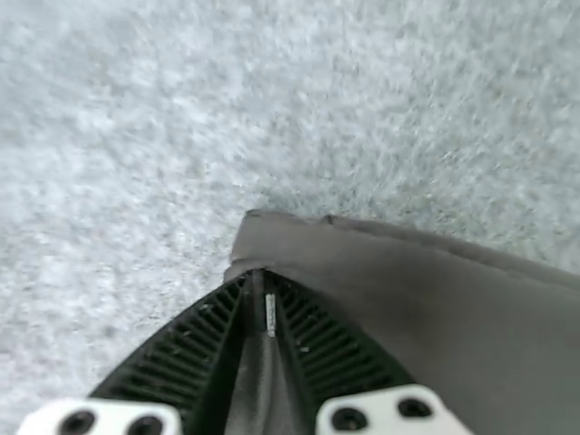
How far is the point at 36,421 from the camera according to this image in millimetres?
70

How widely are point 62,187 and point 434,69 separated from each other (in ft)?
0.358

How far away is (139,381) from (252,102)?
0.074 metres

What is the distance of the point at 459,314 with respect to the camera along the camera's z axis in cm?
12.4

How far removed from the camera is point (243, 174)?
11.9 centimetres

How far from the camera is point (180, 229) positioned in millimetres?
123

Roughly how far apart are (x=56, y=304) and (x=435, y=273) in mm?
116

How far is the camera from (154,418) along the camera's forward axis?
0.234 ft

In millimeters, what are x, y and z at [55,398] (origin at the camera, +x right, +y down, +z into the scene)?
(-76, 62, 139)

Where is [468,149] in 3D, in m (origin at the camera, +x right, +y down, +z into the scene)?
(0.054, -0.018, 0.119)

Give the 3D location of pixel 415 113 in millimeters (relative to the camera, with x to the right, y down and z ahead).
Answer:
(38, -28, 115)

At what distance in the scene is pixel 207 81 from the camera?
0.111 meters

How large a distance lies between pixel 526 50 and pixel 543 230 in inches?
2.09

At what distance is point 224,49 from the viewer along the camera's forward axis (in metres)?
0.109

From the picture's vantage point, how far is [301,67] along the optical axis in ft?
0.363

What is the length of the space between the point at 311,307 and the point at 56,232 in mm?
78

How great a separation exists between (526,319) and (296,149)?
86 millimetres

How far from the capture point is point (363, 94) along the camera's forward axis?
0.371ft
